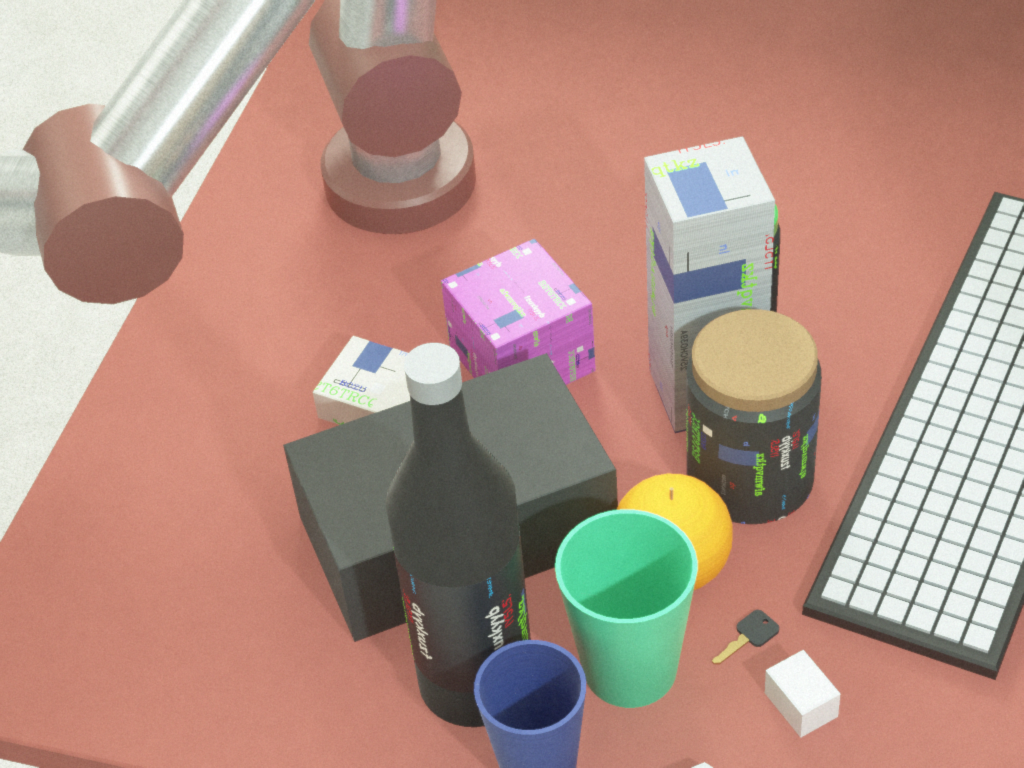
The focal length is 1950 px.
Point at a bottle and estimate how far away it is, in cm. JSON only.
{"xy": [453, 541], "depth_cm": 110.5}
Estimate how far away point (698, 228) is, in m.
1.256
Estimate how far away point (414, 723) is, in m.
1.249
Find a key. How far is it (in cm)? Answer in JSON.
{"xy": [750, 634], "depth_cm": 127.5}
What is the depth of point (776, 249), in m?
1.398
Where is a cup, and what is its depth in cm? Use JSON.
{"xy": [627, 585], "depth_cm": 125.4}
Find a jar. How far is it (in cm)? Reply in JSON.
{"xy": [754, 413], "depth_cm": 125.4}
